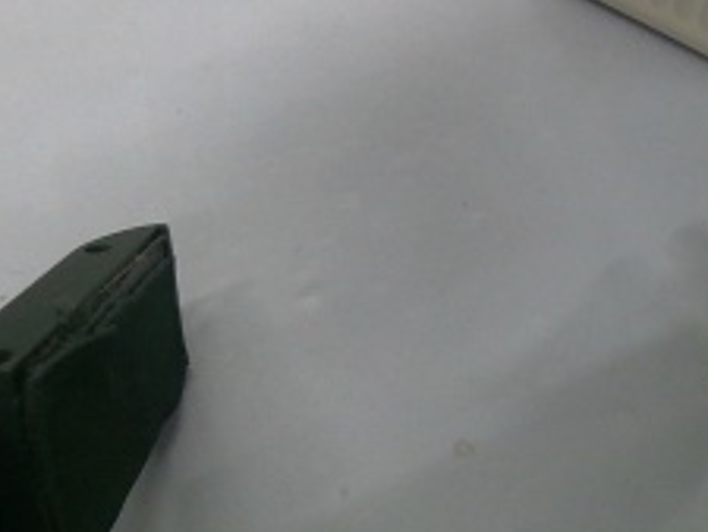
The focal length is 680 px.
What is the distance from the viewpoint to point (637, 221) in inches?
4.26

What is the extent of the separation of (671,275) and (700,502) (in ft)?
0.113

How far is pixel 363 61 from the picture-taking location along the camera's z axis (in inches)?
4.94

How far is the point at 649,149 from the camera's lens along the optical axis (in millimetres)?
114

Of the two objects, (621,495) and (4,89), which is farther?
(4,89)

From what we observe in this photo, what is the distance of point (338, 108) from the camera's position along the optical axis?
0.121 metres

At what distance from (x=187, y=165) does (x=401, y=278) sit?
42 mm

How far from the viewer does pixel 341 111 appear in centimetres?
12.1

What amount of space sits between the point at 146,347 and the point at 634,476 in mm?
67

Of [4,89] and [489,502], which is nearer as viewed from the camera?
[489,502]

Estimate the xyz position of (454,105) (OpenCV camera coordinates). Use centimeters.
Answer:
(1.8, -2.8, 12.0)

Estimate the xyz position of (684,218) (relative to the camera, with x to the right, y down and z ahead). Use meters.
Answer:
(0.054, -0.008, 0.108)

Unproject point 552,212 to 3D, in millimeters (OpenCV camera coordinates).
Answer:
(33, -9, 110)

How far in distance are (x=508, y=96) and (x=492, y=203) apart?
0.074 feet

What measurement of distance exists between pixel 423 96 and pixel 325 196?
0.027 metres

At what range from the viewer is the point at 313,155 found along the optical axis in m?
0.117

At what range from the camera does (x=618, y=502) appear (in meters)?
0.090

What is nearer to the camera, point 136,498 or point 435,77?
point 136,498

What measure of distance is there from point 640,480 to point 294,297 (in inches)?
2.24

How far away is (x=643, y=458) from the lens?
0.092 m

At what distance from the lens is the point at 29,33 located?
13.3 cm
